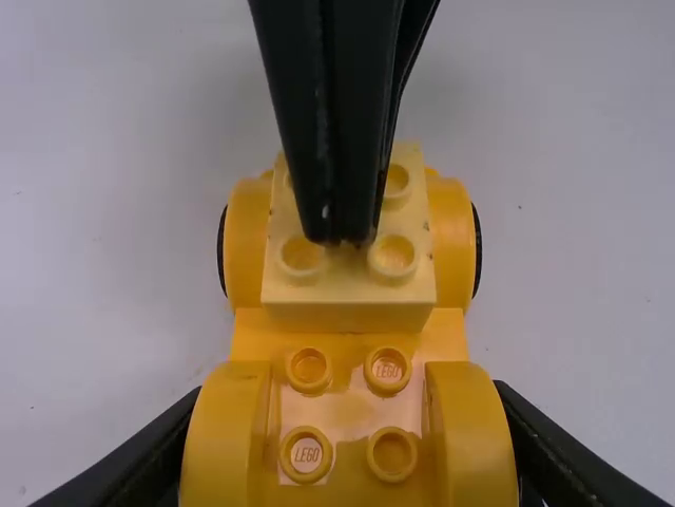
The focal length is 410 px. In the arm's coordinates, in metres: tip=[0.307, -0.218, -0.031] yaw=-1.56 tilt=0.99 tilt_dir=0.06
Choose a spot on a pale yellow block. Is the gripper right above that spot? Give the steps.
Pale yellow block: at (348, 285)
Going straight down, the gripper lands at: (348, 407)
Error right in the image ≈ 0.002 m
Error up in the image ≈ 0.015 m
Image right, in the arm's axes = (cos(yaw), sin(yaw)) = (cos(-1.56), sin(-1.56)) = (0.011, -1.000)
Image up, in the arm's axes = (-sin(yaw), cos(yaw)) = (1.000, 0.011)
Move = error right * image right + error up * image up = 0.002 * (0.011, -1.000) + 0.015 * (1.000, 0.011) = (0.015, -0.002) m
Target = tip + move = (0.307, -0.218) + (0.015, -0.002) = (0.322, -0.220) m
Distance to move = sqrt(0.015^2 + (-0.002)^2) = 0.015 m
Lined up (within 0.02 m)? 0.015 < 0.02, so yes
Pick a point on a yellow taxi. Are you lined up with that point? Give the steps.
Yellow taxi: at (353, 408)
Going straight down, the gripper lands at: (348, 407)
Error right in the image ≈ 0.002 m
Error up in the image ≈ -0.003 m
Image right, in the arm's axes = (cos(yaw), sin(yaw)) = (cos(-1.56), sin(-1.56)) = (0.011, -1.000)
Image up, in the arm's axes = (-sin(yaw), cos(yaw)) = (1.000, 0.011)
Move = error right * image right + error up * image up = 0.002 * (0.011, -1.000) + (-0.003) * (1.000, 0.011) = (-0.003, -0.002) m
Target = tip + move = (0.307, -0.218) + (-0.003, -0.002) = (0.304, -0.220) m
Distance to move = sqrt((-0.003)^2 + (-0.002)^2) = 0.004 m
Lined up (within 0.02 m)? 0.004 < 0.02, so yes
